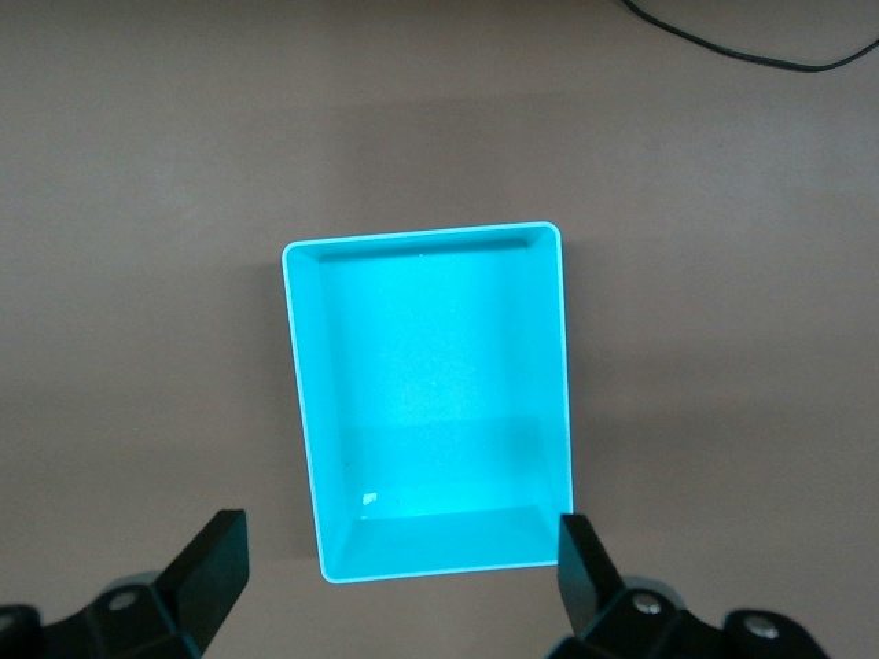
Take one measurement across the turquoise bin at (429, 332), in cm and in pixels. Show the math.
Real size ~ 23.9 cm
Edges: (302, 413), (566, 391)
Size in pixels = sqrt((566 - 302)**2 + (413 - 391)**2) = 265 px
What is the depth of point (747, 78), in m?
0.536
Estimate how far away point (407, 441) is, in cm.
58.1
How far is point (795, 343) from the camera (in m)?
0.573
